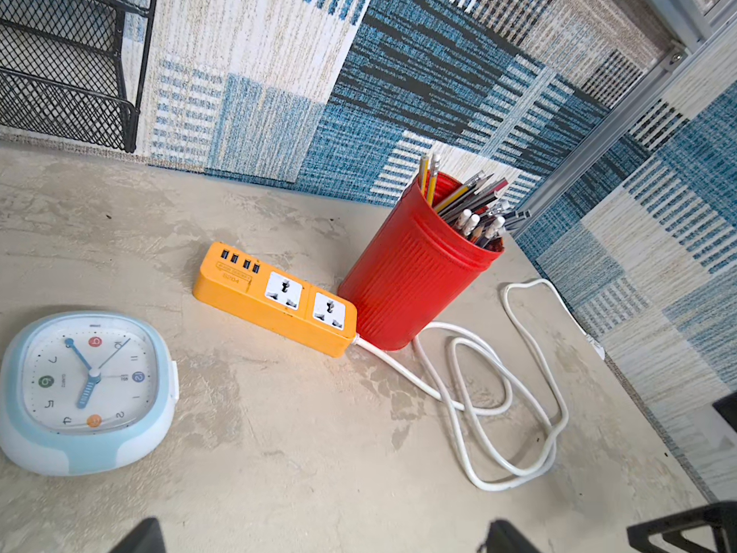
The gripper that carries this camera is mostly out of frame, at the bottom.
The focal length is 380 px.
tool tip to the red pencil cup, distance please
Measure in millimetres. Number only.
293

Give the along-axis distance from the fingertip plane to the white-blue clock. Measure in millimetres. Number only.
135

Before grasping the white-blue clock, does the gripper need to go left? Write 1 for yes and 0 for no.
1

